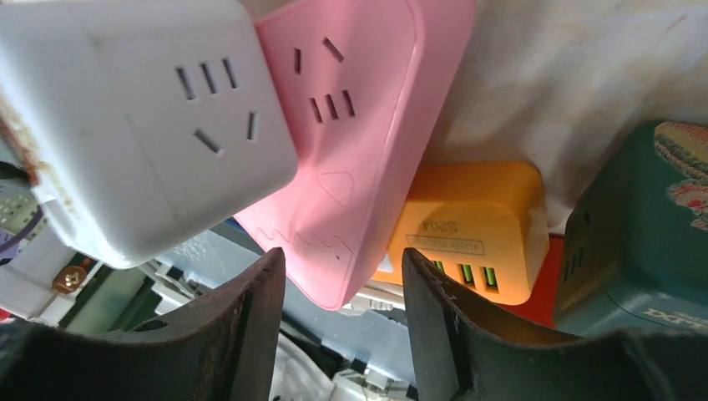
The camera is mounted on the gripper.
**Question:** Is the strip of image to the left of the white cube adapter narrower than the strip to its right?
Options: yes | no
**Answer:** yes

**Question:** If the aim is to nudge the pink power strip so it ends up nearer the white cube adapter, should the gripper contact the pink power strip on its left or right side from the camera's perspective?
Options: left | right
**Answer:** right

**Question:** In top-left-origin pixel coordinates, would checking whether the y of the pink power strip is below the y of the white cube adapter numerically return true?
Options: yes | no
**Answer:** yes

